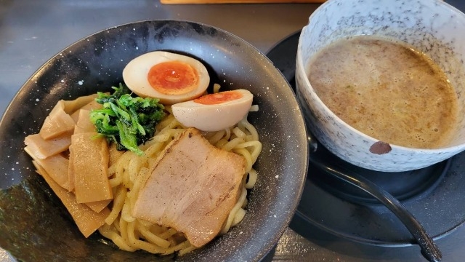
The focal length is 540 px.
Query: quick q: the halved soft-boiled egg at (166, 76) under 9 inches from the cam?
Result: no
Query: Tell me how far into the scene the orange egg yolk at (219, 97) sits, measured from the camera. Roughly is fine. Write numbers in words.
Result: thirteen inches
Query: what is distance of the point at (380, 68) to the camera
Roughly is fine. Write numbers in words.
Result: fourteen inches
